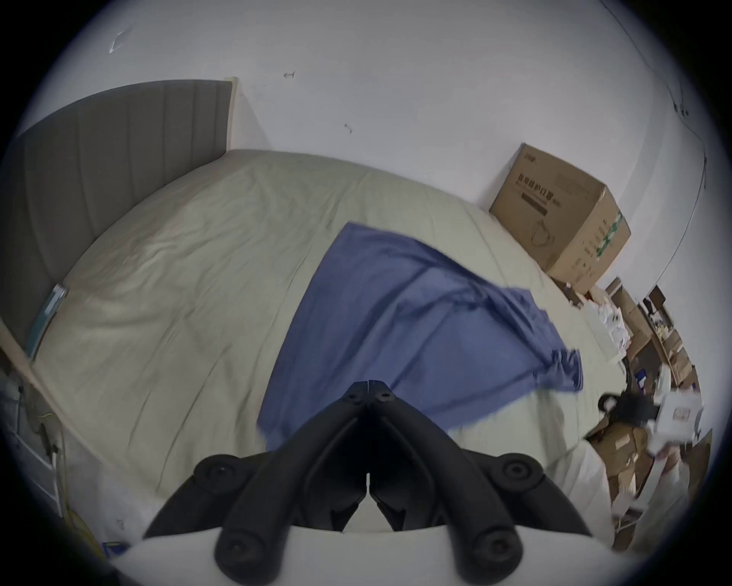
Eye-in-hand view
From the viewpoint of this photo, point (254, 180) is 0.529 meters away.
The estimated depth of point (331, 160) from the camera is 0.871 meters.
Point (489, 397) has a depth from the camera of 0.253 meters.
The z-distance from the camera to point (348, 200) is 0.561 meters.
The distance separating point (331, 160) and point (489, 397) is roughly 1.038 meters.
The estimated depth of point (466, 140) from the camera is 0.855 meters.
The estimated depth of point (230, 160) from the camera is 0.650 meters.
From the look of it, point (287, 152) is 0.855 meters from the camera.
